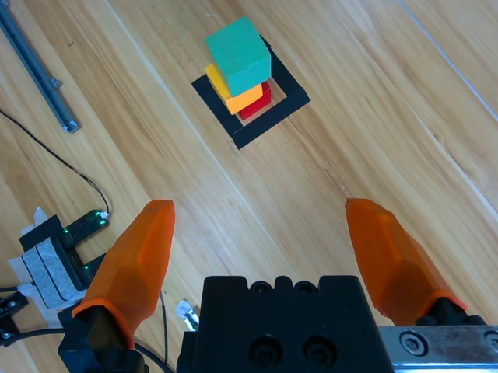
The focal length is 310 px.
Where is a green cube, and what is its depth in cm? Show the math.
Position in the image: (239, 52)
Edges: (218, 68), (264, 43)
Size in pixels = sqrt((264 - 218)**2 + (68 - 43)**2) = 52 px
True size ~ 4.1 cm
Depth = focal length * true size / size in pixels = 310 * 4.1 / 52 = 24.4 cm
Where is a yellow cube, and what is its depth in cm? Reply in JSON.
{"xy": [241, 101], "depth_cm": 29.9}
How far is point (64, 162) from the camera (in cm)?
37.3
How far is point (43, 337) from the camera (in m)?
0.36
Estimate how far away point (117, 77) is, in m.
0.38
